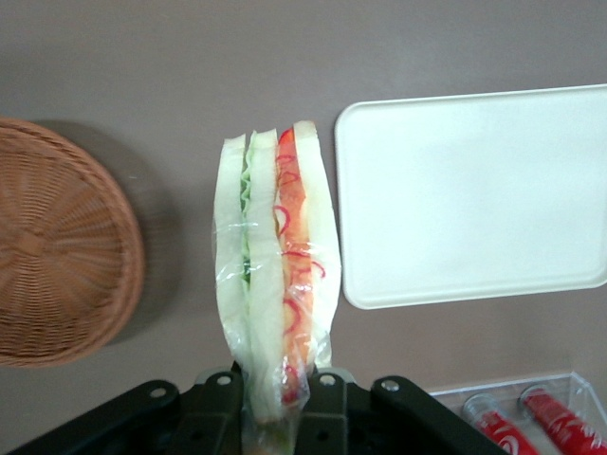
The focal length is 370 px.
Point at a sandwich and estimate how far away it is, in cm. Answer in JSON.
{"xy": [277, 275], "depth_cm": 13.8}
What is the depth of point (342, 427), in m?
0.088
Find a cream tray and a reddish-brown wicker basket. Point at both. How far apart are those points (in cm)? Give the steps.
Cream tray: at (474, 195), depth ≈ 47.4 cm
Reddish-brown wicker basket: at (57, 245), depth ≈ 44.9 cm
Offset across the image ≈ 52.7 cm
Depth offset = 47.4 - 44.9 = 2.5 cm
Distance = √(offset across the image² + depth offset²) = √(52.7² + 2.5²) = 52.8 cm
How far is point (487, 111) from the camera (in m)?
0.451
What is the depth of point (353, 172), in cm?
45.7
